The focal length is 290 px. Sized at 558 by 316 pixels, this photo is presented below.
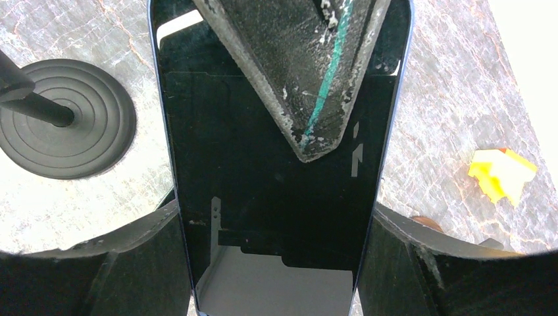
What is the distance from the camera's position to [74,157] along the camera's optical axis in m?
0.261

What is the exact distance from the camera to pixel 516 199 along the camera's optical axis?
38.7cm

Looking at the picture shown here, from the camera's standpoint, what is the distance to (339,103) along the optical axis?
0.076m

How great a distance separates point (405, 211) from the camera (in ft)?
1.227

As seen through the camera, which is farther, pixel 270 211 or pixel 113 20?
pixel 113 20

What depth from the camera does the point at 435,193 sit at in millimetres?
390

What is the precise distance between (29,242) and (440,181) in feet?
1.557

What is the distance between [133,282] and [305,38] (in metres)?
0.075

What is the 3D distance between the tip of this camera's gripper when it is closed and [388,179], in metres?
0.263

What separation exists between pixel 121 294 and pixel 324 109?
0.069 m

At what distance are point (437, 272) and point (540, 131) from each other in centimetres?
55.3

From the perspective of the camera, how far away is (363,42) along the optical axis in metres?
0.068

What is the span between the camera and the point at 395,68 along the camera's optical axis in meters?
0.077

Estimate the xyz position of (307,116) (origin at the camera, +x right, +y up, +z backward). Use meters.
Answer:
(0.008, 0.011, -0.077)

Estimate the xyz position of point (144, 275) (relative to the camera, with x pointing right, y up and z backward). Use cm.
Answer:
(-3.8, -3.3, -8.0)

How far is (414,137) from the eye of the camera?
15.05 inches

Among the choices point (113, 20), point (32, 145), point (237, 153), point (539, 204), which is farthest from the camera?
point (539, 204)

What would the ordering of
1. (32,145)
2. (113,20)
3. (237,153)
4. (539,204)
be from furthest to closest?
1. (539,204)
2. (113,20)
3. (32,145)
4. (237,153)

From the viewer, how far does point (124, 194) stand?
0.924 ft

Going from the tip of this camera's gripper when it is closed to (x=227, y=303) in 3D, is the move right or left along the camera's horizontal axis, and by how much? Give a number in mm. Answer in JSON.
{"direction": "left", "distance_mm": 20}

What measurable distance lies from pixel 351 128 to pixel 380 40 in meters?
0.024

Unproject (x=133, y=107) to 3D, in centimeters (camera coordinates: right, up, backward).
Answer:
(-14.5, 5.2, -28.5)

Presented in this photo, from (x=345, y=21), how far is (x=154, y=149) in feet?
0.876

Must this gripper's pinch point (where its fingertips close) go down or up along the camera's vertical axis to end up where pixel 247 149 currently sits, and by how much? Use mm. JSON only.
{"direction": "up", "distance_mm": 20}

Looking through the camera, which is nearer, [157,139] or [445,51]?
[157,139]

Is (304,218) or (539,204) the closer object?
(304,218)

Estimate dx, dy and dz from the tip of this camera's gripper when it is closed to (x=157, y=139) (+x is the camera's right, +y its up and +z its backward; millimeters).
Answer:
(-122, 37, -143)
